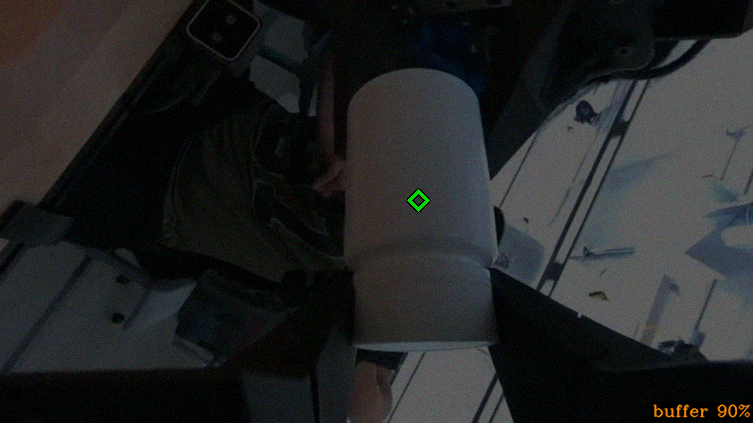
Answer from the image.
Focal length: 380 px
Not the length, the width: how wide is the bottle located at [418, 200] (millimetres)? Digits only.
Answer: 39
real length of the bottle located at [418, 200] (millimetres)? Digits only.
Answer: 72
